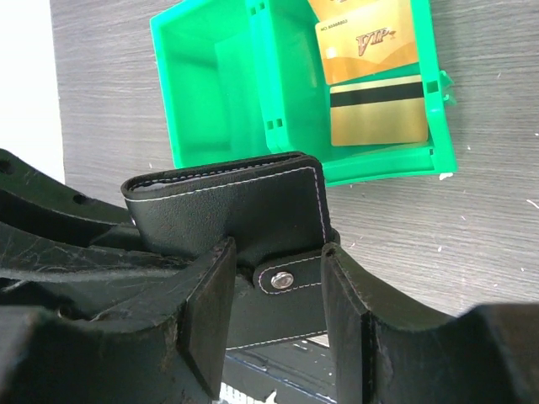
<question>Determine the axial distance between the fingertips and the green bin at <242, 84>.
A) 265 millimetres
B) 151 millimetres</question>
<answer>A</answer>
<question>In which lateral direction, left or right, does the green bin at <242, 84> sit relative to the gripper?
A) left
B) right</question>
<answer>A</answer>
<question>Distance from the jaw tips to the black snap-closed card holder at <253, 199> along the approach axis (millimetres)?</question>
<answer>8 millimetres</answer>
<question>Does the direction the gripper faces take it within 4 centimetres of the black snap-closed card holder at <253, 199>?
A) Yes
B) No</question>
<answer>A</answer>
